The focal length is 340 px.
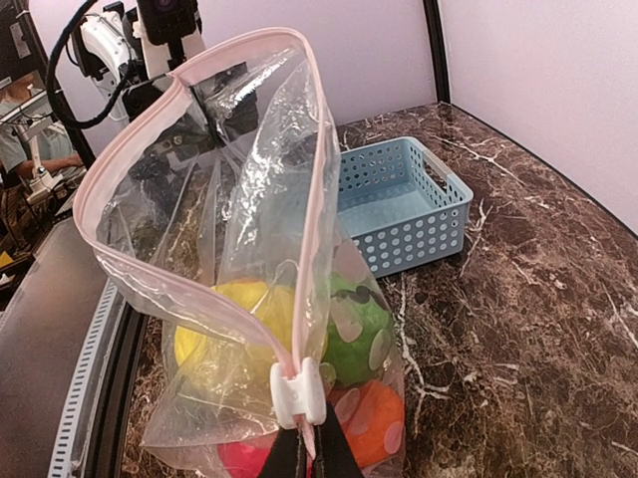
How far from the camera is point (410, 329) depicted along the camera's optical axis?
34.5 cm

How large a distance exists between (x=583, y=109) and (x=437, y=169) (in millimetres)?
292

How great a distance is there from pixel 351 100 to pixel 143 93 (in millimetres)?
740

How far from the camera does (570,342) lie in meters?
0.267

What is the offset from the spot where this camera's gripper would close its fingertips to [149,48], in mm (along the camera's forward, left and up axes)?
(112, 119, 193)

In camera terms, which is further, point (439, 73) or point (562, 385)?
point (439, 73)

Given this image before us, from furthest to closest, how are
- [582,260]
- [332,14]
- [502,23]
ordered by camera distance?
1. [332,14]
2. [502,23]
3. [582,260]

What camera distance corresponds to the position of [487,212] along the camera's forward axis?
44.9 centimetres

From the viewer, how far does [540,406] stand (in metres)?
0.233

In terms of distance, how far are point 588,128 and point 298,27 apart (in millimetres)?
672

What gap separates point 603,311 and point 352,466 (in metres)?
0.383

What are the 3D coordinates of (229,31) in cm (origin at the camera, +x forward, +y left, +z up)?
(71.0, 19.4, 50.7)

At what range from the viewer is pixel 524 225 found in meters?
0.409

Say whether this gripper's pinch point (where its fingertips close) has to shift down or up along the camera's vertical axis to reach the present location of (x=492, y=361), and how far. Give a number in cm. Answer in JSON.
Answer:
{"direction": "down", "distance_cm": 6.7}

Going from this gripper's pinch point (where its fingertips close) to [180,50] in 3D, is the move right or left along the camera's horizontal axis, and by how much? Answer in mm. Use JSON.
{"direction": "left", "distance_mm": 94}

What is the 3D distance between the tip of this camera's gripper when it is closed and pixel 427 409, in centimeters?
23.0

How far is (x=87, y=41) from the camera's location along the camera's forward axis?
0.377 metres

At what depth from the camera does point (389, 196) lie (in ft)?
1.753

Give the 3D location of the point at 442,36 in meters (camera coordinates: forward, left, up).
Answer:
(0.755, -0.354, 0.543)

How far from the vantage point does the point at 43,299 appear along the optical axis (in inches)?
22.75

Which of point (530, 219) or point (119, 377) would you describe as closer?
point (119, 377)

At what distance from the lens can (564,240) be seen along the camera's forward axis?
1.204 ft

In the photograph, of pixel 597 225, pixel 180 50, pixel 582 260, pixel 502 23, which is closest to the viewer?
pixel 180 50

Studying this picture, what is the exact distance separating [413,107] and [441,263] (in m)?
0.653

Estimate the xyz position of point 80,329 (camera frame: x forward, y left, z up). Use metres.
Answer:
(0.472, 0.386, -0.150)

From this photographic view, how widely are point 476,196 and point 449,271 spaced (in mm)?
167
